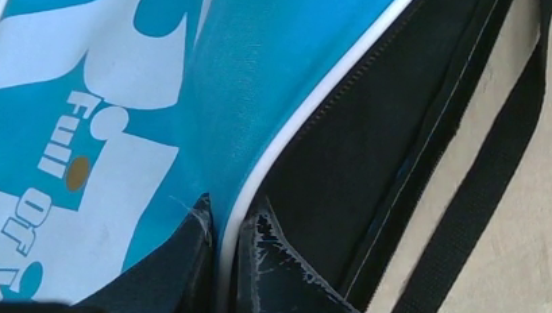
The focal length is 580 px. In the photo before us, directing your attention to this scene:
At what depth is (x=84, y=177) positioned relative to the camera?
0.733 ft

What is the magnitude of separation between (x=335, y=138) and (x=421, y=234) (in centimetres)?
6.0

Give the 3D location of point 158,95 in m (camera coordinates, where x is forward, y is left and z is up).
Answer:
(0.228, 0.046, 0.024)

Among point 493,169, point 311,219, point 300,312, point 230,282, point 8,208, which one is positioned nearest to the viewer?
point 300,312

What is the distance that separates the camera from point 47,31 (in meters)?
0.229

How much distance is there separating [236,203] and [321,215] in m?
0.138

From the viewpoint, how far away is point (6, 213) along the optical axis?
8.64 inches

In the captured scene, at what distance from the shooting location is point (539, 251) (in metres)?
0.283

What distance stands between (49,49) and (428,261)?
0.188 metres

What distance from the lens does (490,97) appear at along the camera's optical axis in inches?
11.17

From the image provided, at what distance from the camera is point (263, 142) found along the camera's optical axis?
0.398 ft

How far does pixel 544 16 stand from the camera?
0.296m

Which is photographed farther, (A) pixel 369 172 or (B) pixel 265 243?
(A) pixel 369 172

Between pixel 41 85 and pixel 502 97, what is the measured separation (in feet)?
0.699

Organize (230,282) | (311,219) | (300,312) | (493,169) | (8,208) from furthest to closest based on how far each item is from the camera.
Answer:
1. (493,169)
2. (311,219)
3. (8,208)
4. (230,282)
5. (300,312)

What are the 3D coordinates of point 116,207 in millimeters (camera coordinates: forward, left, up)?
(222, 61, -19)

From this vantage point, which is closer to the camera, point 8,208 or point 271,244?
point 271,244

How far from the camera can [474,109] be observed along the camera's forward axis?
281 millimetres

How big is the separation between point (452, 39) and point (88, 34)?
16.7 centimetres

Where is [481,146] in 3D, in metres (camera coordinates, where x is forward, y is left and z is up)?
(0.280, -0.099, 0.005)

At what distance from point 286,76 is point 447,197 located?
0.169 m

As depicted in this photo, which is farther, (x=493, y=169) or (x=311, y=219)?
(x=493, y=169)

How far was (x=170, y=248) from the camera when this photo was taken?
0.347ft
